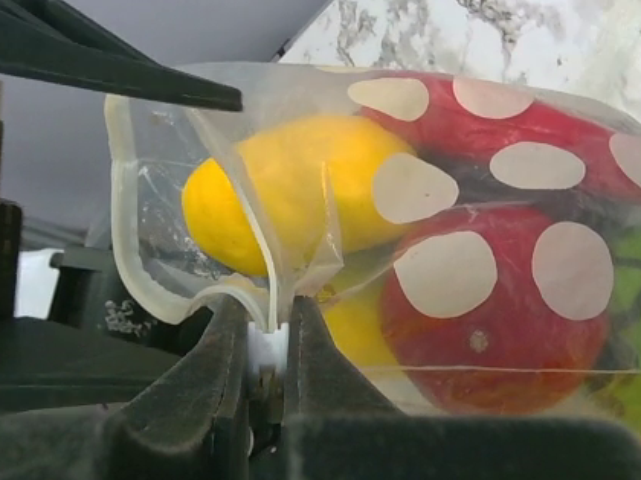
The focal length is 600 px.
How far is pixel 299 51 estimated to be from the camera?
0.55m

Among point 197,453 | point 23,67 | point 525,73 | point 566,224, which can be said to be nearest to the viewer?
point 197,453

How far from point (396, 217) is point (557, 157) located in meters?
0.07

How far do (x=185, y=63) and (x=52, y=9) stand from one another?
454 mm

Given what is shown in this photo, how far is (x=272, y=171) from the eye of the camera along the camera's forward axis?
0.18 m

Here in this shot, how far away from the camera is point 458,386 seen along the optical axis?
173 millimetres

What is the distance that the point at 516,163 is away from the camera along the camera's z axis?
0.668 feet

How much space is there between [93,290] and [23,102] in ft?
1.06

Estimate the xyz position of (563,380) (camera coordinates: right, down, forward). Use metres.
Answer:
(0.072, 0.041, 0.179)

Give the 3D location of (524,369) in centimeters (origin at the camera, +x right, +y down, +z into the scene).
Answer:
(5.9, 3.7, 17.5)

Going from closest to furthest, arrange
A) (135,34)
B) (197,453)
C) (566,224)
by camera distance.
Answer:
(197,453)
(566,224)
(135,34)

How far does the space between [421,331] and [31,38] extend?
12.4cm

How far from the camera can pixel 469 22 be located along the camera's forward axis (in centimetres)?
41.4

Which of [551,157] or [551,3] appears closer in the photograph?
[551,157]

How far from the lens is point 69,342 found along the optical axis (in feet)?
0.57

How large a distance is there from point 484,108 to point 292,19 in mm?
429

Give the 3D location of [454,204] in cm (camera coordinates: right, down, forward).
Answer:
(4.2, -1.1, 18.9)

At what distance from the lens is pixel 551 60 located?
359 mm

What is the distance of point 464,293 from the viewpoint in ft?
0.57

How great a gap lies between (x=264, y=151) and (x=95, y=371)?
8.1 cm

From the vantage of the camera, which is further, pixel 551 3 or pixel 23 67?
pixel 551 3

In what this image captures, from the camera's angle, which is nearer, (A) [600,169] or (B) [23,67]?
(B) [23,67]

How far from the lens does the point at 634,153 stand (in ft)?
0.72
